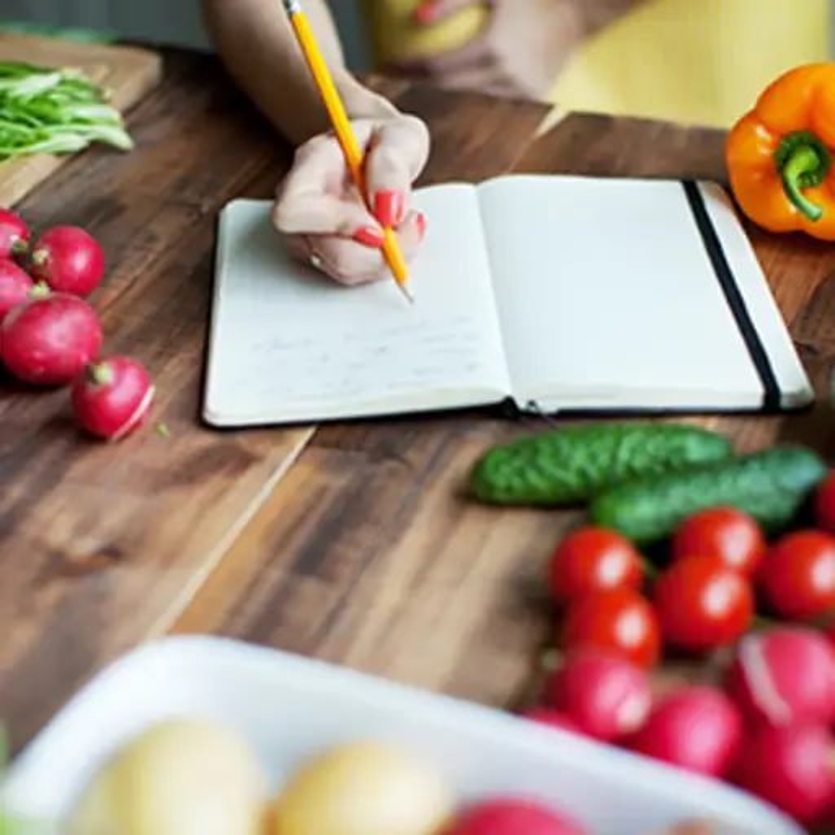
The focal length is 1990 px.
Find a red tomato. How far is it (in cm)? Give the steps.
Pixel: (614, 625)
Edge pixels: (566, 614), (659, 638)
Apparent size = √((659 - 566)² + (638 - 614)²) = 96 px
Actual size ≈ 3.5 cm
Distance from the camera = focal length × actual size / apparent size = 1990 × 3.5 / 96 = 72.6 cm
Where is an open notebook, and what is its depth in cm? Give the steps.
Pixel: (508, 309)
Edge pixels: (214, 328), (772, 299)
Apparent size = √((772 - 214)² + (328 - 299)²) = 559 px
Actual size ≈ 25.5 cm
Distance from the camera = focal length × actual size / apparent size = 1990 × 25.5 / 559 = 90.8 cm
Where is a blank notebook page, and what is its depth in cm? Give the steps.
Pixel: (623, 297)
Edge pixels: (486, 225), (803, 385)
Apparent size = √((803 - 486)² + (385 - 225)²) = 355 px
Actual size ≈ 16.3 cm
Distance from the camera = focal length × actual size / apparent size = 1990 × 16.3 / 355 = 91.4 cm
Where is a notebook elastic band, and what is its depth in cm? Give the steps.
Pixel: (734, 297)
Edge pixels: (687, 180), (778, 408)
Apparent size = √((778 - 687)² + (408 - 180)²) = 245 px
Actual size ≈ 11.3 cm
Distance from the camera = focal length × actual size / apparent size = 1990 × 11.3 / 245 = 91.8 cm
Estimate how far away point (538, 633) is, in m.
0.754
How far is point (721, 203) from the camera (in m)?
0.999
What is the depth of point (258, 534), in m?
0.807
